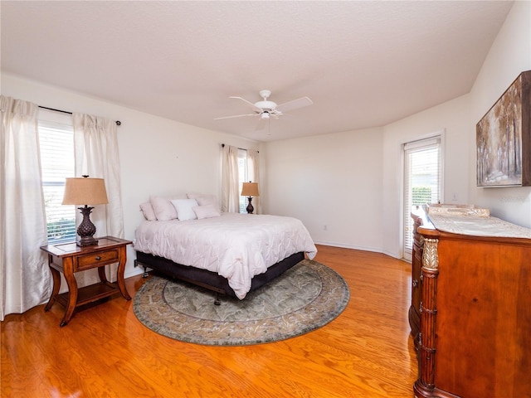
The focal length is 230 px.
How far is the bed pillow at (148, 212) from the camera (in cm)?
352.1
